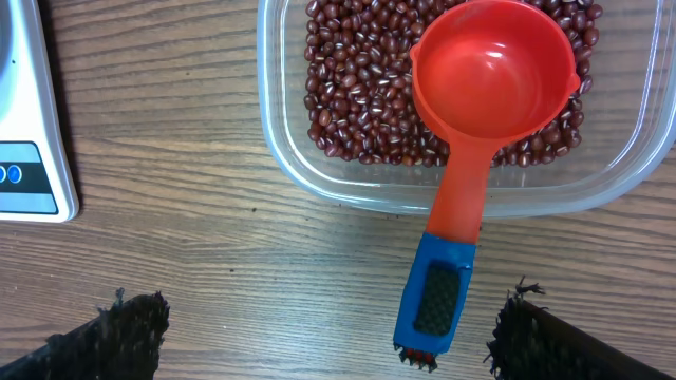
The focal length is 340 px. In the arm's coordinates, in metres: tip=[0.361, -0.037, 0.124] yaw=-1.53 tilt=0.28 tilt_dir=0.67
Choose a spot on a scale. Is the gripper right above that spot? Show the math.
Scale: at (38, 198)
Where the gripper would land: (369, 201)
Error right in the image ~ -0.242 m
Error up in the image ~ -0.007 m
Image right, in the arm's axes = (cos(yaw), sin(yaw)) = (cos(-1.53), sin(-1.53)) = (0.041, -0.999)
Image up, in the arm's axes = (-sin(yaw), cos(yaw)) = (0.999, 0.041)
Move = error right * image right + error up * image up = -0.242 * (0.041, -0.999) + (-0.007) * (0.999, 0.041) = (-0.017, 0.241) m
Target = tip + move = (0.361, -0.037) + (-0.017, 0.241) = (0.344, 0.204) m
Distance to move = sqrt((-0.017)**2 + 0.241**2) = 0.242 m
Lined up (within 0.02 m)? 0.242 >= 0.02, so no
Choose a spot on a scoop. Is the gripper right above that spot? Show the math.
Scoop: at (496, 80)
Where the gripper would land: (369, 201)
Error right in the image ~ 0.060 m
Error up in the image ~ 0.071 m
Image right, in the arm's axes = (cos(yaw), sin(yaw)) = (cos(-1.53), sin(-1.53)) = (0.041, -0.999)
Image up, in the arm's axes = (-sin(yaw), cos(yaw)) = (0.999, 0.041)
Move = error right * image right + error up * image up = 0.060 * (0.041, -0.999) + 0.071 * (0.999, 0.041) = (0.073, -0.057) m
Target = tip + move = (0.361, -0.037) + (0.073, -0.057) = (0.434, -0.094) m
Distance to move = sqrt(0.073**2 + (-0.057)**2) = 0.093 m
Lined up (within 0.02 m)? 0.093 >= 0.02, so no
